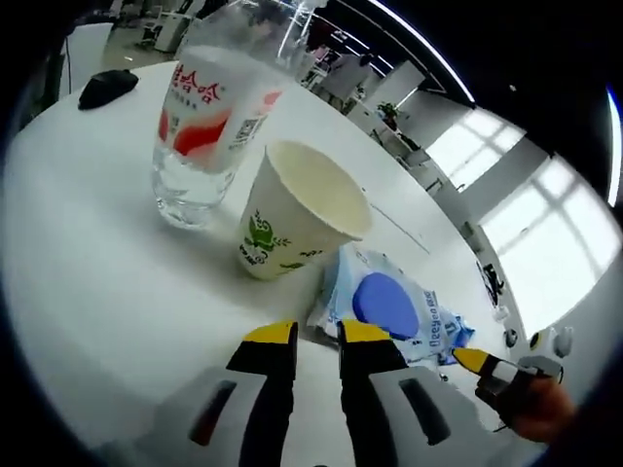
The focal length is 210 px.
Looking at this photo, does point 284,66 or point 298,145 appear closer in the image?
point 284,66

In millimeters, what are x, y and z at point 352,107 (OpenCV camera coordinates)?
(492, -1716, 2448)

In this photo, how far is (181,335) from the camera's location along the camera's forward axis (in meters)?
0.088

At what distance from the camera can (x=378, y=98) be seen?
435.0 cm

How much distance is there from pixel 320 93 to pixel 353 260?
2.614 metres

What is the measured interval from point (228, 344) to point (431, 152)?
4.693 meters

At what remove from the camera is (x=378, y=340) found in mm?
83

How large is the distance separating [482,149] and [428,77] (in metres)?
3.025

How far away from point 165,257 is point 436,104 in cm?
607.3

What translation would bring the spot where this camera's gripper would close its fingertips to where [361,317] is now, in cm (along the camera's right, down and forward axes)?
(4.2, 2.6, 4.4)

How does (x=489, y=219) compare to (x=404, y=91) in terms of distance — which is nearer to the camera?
(x=489, y=219)

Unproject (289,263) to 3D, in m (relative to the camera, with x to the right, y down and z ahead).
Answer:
(-0.016, 0.019, 0.120)

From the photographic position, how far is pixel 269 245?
0.365 feet

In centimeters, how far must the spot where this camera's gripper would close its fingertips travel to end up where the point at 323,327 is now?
1.9

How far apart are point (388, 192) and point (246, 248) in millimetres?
420

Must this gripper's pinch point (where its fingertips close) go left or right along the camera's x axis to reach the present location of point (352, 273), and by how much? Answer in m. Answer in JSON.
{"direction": "right", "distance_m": 0.037}

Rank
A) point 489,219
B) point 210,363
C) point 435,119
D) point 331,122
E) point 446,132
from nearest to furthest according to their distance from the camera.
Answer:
point 210,363 < point 331,122 < point 489,219 < point 446,132 < point 435,119

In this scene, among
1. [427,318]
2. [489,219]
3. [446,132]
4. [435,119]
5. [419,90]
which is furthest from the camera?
[419,90]

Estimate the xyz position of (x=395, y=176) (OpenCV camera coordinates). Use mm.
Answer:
(259, -181, 628)

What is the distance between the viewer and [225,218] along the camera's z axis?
0.155 m

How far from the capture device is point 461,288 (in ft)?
1.551

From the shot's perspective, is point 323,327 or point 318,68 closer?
point 323,327

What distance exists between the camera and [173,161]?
0.082 m

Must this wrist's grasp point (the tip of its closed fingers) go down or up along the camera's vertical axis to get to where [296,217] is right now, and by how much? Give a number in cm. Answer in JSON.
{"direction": "up", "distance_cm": 5.7}

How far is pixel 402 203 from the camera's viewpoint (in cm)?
49.0

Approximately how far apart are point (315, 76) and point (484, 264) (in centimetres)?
315.8

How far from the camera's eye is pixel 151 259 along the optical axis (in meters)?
0.099
